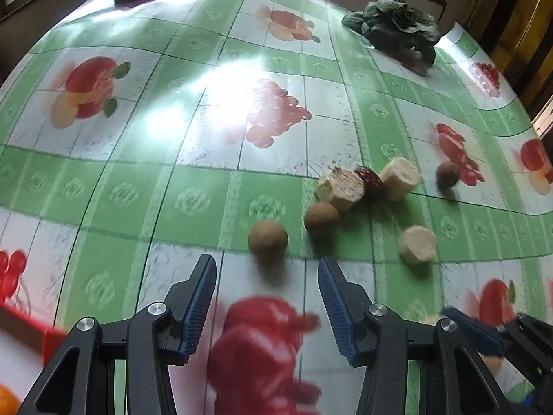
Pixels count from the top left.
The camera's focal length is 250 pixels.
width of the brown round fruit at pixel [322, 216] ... 2.1 cm.
